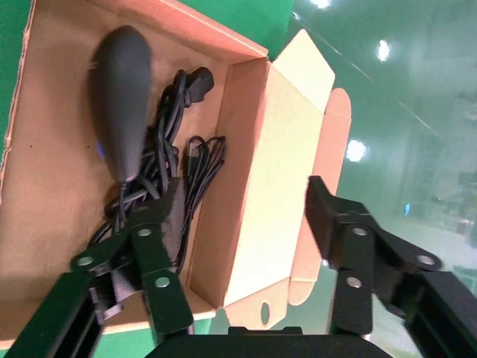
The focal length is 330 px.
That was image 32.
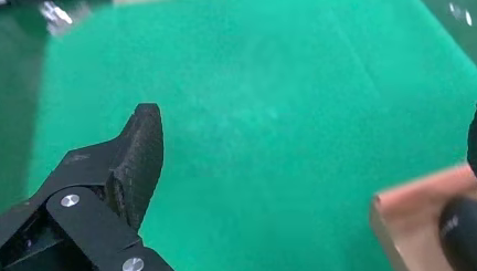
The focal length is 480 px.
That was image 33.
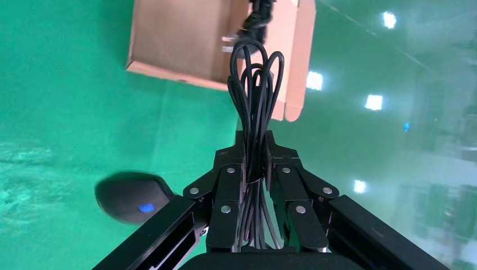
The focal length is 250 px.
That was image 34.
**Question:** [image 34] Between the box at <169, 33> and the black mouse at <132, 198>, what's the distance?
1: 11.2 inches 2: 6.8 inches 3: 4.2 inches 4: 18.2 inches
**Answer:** 1

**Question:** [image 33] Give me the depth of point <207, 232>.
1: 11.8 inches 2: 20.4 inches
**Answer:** 2

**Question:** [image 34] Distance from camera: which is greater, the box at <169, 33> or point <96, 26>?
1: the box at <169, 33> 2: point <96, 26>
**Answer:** 1

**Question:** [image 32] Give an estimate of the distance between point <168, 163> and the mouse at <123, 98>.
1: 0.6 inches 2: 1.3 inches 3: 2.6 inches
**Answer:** 3

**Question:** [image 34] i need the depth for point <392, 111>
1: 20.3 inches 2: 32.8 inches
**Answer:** 2

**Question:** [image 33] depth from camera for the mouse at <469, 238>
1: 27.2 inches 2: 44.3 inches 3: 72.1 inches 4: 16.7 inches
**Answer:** 4

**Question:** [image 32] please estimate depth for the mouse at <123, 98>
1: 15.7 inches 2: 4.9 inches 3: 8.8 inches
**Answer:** 3

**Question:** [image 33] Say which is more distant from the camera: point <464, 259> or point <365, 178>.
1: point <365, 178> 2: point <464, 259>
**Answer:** 1

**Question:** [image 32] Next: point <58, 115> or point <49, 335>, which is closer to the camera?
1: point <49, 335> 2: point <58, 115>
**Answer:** 1

